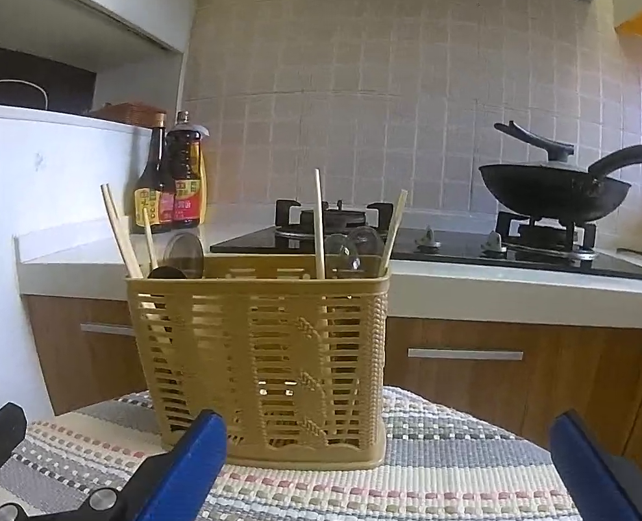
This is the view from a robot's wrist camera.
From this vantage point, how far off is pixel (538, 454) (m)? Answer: about 0.250 m
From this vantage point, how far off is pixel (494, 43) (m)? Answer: about 0.884 m
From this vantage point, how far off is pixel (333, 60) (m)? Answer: about 0.964 m
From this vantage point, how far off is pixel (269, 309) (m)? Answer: about 0.241 m
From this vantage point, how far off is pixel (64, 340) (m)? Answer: about 0.542 m
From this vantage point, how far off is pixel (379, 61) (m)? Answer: about 0.946 m
